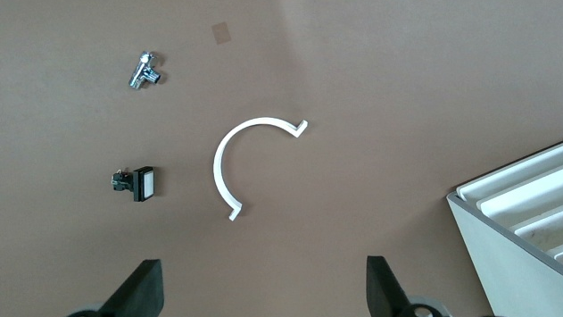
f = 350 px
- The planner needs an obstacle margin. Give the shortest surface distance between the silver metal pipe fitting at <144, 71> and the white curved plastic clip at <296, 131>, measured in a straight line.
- Roughly 14 cm.
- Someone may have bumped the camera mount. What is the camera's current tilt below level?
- Roughly 78°.
